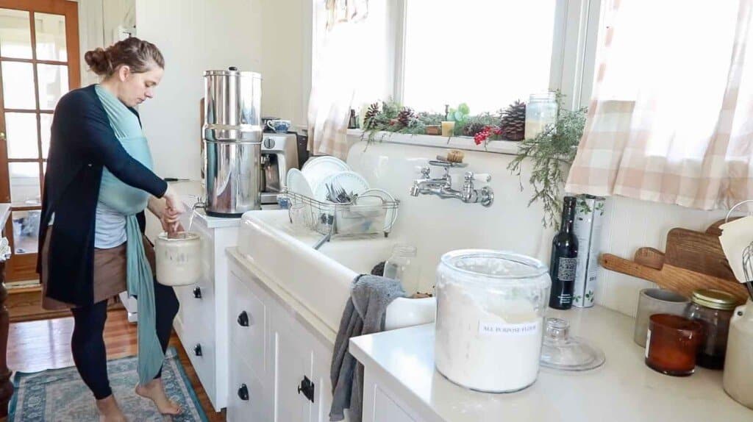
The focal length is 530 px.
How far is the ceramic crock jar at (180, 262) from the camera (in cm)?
190.6
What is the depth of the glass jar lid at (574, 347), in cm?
93.3
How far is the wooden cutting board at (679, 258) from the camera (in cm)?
101.8
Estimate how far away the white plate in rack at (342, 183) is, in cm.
192.7
